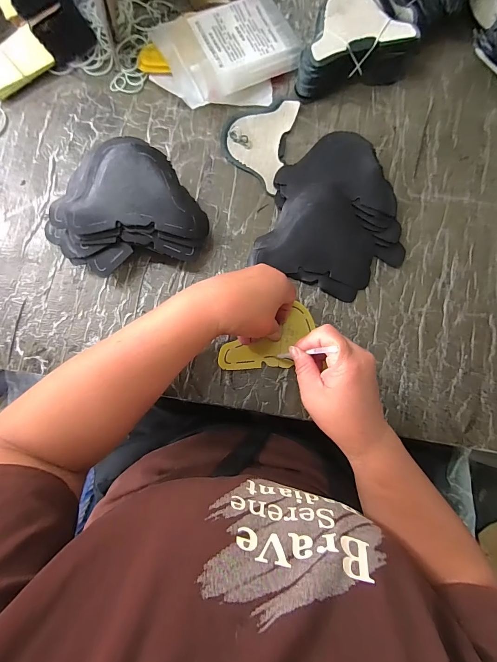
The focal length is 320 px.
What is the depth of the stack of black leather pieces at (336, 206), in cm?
39.8
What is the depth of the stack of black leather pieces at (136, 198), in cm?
36.6
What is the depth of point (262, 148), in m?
0.409
